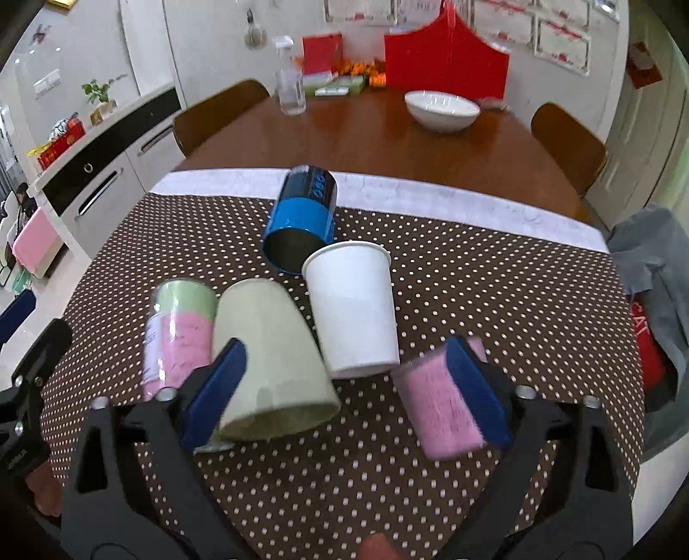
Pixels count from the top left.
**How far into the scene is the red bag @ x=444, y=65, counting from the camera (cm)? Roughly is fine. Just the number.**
63

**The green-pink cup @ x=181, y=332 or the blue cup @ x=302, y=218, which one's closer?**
green-pink cup

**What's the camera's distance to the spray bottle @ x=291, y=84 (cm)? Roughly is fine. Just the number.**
55

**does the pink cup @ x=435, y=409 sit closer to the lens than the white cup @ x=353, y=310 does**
yes

